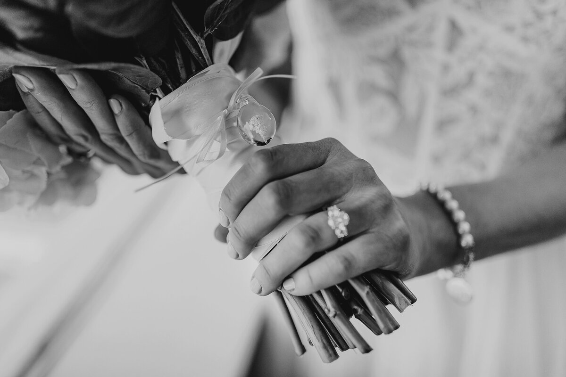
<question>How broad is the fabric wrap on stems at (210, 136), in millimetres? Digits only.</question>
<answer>64</answer>
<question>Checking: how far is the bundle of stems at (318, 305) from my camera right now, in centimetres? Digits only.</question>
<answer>24.4</answer>
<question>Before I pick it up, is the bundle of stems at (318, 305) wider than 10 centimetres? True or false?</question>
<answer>false</answer>
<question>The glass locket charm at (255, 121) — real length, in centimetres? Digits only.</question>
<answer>2.7</answer>
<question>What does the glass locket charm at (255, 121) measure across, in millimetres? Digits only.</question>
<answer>18</answer>
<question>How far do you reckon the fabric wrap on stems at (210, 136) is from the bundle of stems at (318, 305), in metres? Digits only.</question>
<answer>0.102</answer>
